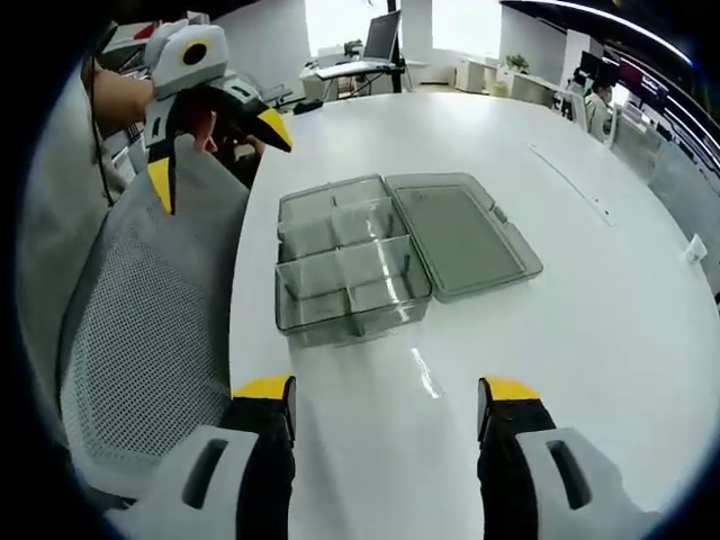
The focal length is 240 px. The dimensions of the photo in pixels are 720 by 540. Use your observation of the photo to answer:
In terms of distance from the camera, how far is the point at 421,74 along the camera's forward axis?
3.396 metres

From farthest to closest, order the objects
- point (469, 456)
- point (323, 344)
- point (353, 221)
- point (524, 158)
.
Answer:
point (524, 158) → point (353, 221) → point (323, 344) → point (469, 456)

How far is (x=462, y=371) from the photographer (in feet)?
0.566

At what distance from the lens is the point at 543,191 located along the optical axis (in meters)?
0.302

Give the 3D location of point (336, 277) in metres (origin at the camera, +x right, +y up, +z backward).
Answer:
(-0.036, -0.003, -0.208)

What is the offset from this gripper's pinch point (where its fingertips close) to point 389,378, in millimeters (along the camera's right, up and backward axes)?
(-2, -27, -47)

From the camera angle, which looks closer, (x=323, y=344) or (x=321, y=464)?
(x=321, y=464)

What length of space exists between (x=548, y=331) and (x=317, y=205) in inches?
11.07

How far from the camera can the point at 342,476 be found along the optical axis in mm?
130

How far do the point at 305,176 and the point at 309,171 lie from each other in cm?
1.4

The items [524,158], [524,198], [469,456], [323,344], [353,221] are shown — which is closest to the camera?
[469,456]

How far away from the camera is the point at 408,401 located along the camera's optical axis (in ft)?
0.537

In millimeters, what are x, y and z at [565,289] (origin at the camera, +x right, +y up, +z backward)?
(208, -18, -203)

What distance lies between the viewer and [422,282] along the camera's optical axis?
184 millimetres

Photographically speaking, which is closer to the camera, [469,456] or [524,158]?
[469,456]

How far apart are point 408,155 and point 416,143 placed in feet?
0.185

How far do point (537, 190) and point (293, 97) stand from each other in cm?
433.0

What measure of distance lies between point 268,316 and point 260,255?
8.5 centimetres

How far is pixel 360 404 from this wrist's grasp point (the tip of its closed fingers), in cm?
6.4

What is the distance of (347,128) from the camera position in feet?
1.518

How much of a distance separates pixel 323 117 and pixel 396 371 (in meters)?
0.645

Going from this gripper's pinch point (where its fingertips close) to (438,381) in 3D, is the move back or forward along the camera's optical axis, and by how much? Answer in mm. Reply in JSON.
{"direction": "forward", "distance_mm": 42}

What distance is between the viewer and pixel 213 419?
162mm

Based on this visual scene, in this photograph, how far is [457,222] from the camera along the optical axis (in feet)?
0.798

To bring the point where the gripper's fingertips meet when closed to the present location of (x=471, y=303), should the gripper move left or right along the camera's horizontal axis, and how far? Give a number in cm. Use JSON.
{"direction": "right", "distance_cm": 7.6}

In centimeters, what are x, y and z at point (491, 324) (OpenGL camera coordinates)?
(10.2, -4.6, -19.3)

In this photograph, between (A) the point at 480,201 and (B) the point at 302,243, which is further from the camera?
(A) the point at 480,201
